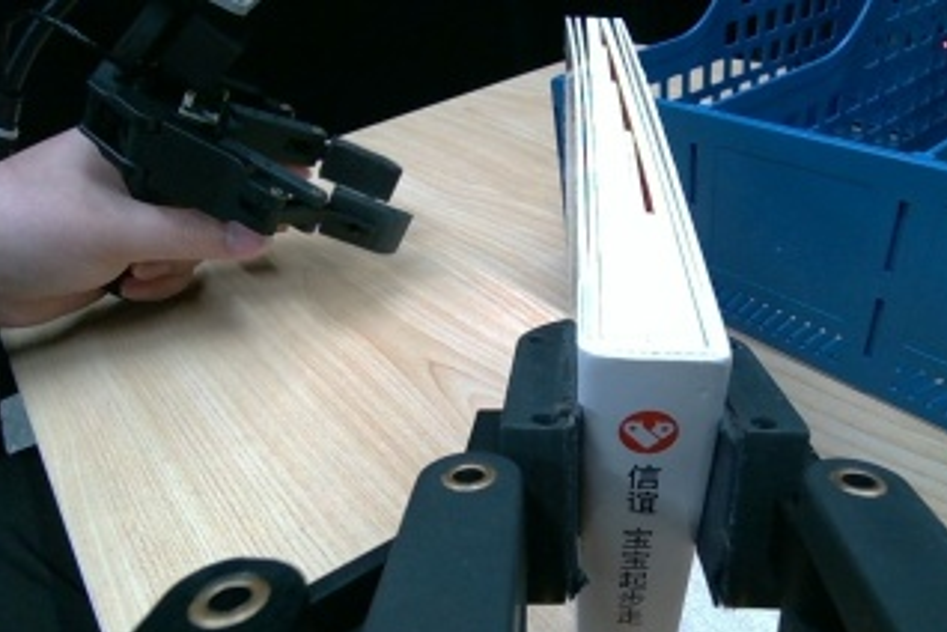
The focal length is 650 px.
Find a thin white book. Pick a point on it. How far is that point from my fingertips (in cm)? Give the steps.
Where the fingertips would meet: pixel (624, 395), depth ≈ 11.2 cm
Thin white book: pixel (656, 362), depth ≈ 7.4 cm
Ahead = object depth - fingertip depth = 7.4 - 11.2 = -3.8 cm
Right of the fingertips ≈ 0.1 cm
Down from the fingertips ≈ -0.6 cm
Distance = √(ahead² + right² + down²) = √((-3.8)² + 0.1² + (-0.6)²) = 3.8 cm
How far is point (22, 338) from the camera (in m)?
0.331
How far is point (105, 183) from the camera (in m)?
0.275
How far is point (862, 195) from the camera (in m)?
0.206
